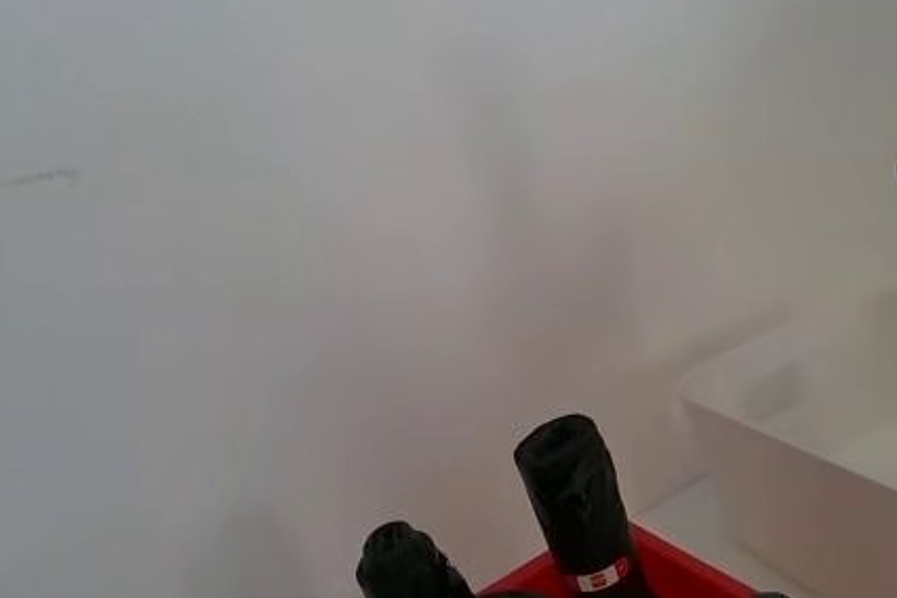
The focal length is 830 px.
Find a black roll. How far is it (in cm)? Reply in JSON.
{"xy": [565, 462], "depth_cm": 39.6}
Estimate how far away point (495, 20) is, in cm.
51.7
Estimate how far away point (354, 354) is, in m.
0.514
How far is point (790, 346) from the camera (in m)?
0.592
